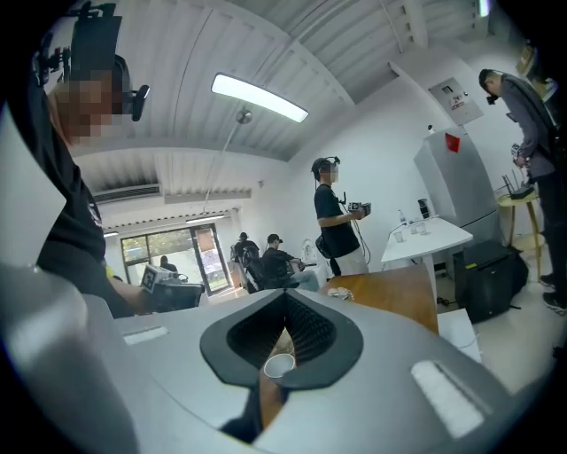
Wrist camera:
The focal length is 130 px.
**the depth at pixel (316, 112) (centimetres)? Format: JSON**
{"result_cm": 180.2}

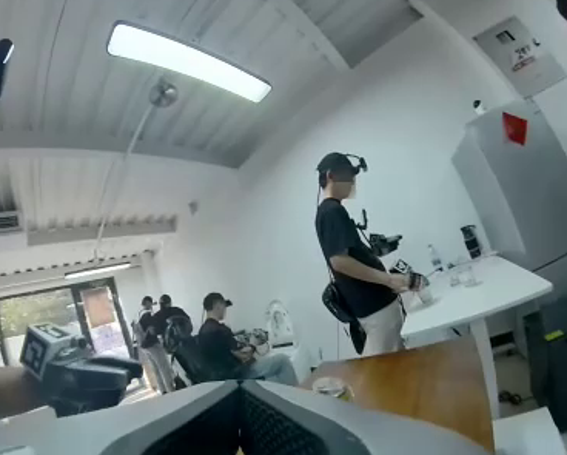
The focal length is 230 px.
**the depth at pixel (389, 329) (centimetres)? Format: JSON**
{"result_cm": 111.2}

